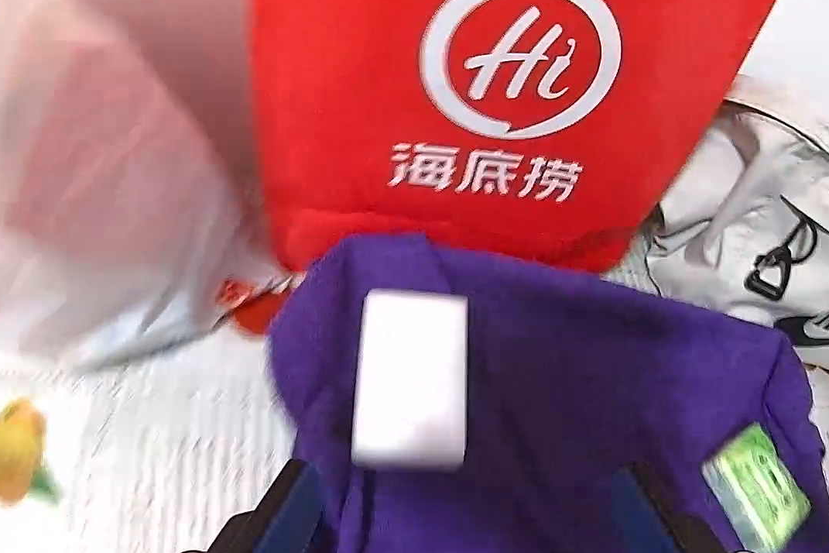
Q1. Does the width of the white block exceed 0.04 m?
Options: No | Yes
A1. Yes

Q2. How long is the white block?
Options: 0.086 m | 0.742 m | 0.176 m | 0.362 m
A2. 0.086 m

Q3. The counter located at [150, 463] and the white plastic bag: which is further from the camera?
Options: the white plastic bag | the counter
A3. the counter

